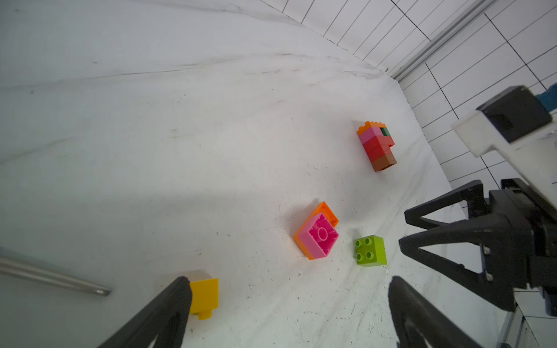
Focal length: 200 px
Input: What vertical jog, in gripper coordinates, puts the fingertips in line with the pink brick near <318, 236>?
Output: down by 5.6 centimeters
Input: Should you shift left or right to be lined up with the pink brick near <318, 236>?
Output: right
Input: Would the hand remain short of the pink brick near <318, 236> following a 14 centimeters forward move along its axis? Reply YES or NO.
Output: NO
